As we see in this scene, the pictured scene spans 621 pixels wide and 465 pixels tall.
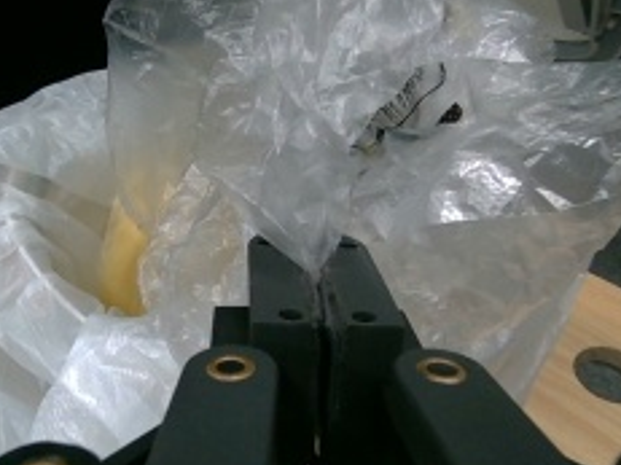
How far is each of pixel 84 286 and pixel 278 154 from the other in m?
0.151

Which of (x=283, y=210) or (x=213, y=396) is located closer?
(x=213, y=396)

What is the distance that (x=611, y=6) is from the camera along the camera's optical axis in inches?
7.60

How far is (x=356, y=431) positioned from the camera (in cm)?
8.1

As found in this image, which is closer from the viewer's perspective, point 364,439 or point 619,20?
point 364,439

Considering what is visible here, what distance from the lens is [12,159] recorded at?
21.7cm

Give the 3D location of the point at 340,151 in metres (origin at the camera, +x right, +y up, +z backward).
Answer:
(0.005, 0.016, -0.115)

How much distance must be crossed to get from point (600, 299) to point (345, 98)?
1.437 feet

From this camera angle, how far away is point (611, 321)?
47.2 cm

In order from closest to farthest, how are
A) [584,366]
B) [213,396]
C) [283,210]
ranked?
[213,396], [283,210], [584,366]

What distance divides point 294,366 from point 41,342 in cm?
11.8

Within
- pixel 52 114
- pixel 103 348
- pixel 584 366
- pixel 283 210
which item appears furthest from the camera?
pixel 584 366

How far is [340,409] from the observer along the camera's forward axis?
80 millimetres

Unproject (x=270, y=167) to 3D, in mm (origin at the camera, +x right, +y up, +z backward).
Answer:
(-8, 13, -116)

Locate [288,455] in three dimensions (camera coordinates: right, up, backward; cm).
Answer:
(-0.3, -3.2, -8.3)

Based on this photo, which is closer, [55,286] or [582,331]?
[55,286]

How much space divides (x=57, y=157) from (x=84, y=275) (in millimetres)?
50

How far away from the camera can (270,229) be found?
11.1 centimetres

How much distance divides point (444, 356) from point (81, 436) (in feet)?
0.343

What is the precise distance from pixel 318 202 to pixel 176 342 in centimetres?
5.8

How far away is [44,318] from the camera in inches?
6.78

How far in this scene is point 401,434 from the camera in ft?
0.231

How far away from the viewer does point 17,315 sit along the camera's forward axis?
173 millimetres
